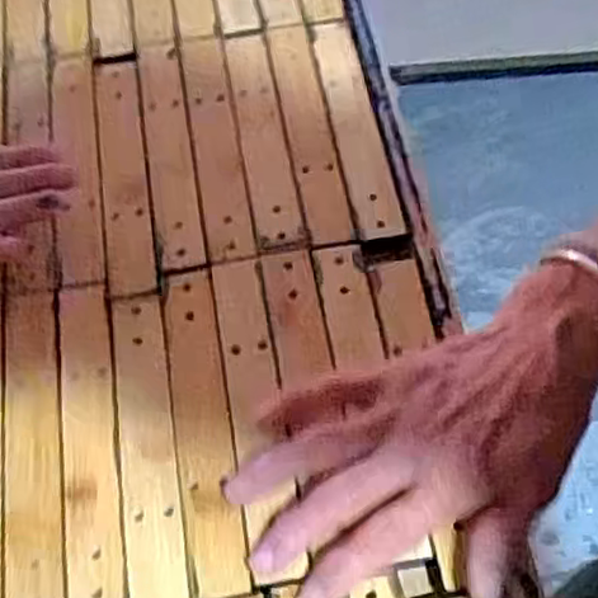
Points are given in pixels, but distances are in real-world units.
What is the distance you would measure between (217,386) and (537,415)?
162mm

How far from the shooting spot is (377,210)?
0.487 metres

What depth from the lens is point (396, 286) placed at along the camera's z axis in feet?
1.498

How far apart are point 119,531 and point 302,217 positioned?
0.206 meters

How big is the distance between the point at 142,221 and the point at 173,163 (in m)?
0.047

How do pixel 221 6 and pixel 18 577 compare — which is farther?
pixel 221 6

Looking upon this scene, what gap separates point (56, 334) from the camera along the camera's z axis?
45.0cm

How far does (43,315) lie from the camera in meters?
0.457

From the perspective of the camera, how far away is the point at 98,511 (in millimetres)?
397

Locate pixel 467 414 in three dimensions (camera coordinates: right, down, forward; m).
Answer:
(0.078, 0.054, 0.377)

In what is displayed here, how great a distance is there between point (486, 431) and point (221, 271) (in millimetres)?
180

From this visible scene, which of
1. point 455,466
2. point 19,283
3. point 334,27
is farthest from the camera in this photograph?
point 334,27

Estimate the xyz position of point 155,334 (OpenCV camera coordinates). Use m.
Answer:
(-0.079, 0.020, 0.449)

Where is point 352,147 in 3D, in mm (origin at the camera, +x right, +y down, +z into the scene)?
(33, -94, 520)

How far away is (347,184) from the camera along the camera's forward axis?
49.8 centimetres

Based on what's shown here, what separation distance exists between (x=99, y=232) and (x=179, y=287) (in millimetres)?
64

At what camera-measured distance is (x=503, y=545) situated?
0.362m

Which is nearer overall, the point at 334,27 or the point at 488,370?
the point at 488,370

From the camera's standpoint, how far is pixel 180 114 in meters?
0.537

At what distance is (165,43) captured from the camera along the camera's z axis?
1.909 feet

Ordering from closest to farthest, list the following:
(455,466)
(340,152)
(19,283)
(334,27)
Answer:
1. (455,466)
2. (19,283)
3. (340,152)
4. (334,27)

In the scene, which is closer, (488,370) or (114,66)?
(488,370)

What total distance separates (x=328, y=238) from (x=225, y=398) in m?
0.115
